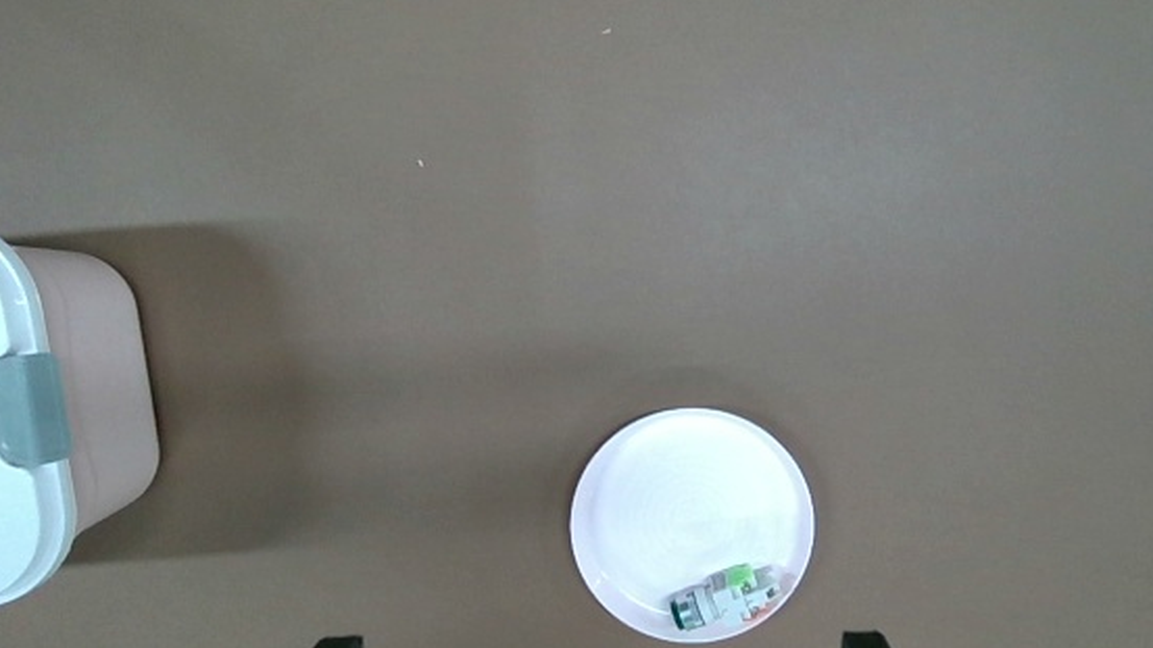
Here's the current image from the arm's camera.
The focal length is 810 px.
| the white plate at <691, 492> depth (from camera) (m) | 0.616 |
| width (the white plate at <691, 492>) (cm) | 18.3 |
